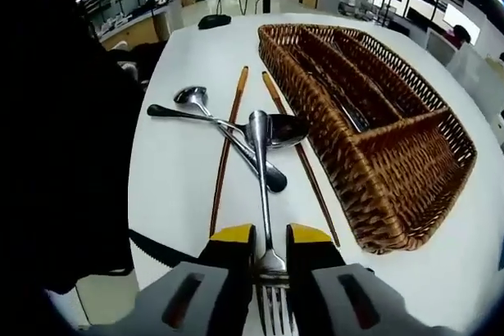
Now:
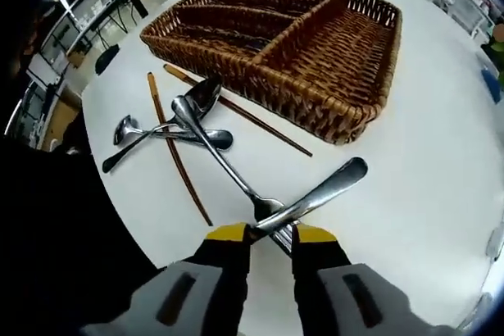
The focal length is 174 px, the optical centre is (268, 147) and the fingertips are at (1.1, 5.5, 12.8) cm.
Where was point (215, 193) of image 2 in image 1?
[236, 218]
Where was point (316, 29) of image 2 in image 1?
[407, 134]
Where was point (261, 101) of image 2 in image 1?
[330, 172]
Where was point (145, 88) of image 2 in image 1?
[234, 77]
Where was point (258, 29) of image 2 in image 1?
[362, 103]
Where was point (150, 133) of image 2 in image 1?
[214, 121]
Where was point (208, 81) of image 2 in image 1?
[299, 122]
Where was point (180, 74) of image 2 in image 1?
[274, 91]
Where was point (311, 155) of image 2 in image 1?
[339, 246]
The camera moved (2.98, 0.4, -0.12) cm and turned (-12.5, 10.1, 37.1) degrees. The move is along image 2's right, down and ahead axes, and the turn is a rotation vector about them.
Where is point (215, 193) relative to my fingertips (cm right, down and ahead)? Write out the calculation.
Same point in image 1: (236, 218)
Lens distortion: too large to triangulate
Depth ~ 14.3 cm
Right of the camera ~ -4.7 cm
Down from the camera ~ 4.0 cm
Offset = (right, down, depth) - fingertips = (-4.7, 4.0, 14.3) - (1.1, 5.5, 12.8) = (-5.8, -1.5, 1.5) cm
Would the fingertips close on that exact spot? no
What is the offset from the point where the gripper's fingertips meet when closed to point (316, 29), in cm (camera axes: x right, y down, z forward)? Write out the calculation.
Same point in image 1: (407, 134)
Lens distortion: too large to triangulate
Depth ~ 17.1 cm
Right of the camera ~ 5.9 cm
Down from the camera ~ -14.6 cm
Offset = (right, down, depth) - fingertips = (5.9, -14.6, 17.1) - (1.1, 5.5, 12.8) = (4.8, -20.1, 4.3) cm
Would the fingertips close on that exact spot? no
